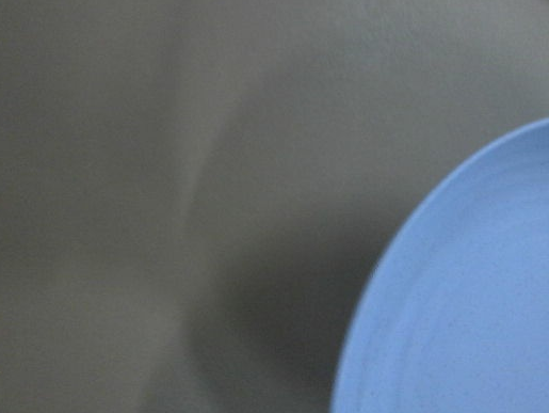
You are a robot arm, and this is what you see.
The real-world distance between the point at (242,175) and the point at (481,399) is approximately 133 mm.
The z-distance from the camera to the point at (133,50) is 198 mm.
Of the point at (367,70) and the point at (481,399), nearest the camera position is the point at (481,399).
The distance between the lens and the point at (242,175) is 215 mm.
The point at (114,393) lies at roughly 204 mm from the camera.
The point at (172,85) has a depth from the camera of 204 mm.
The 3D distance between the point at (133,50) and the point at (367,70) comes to 105 mm.
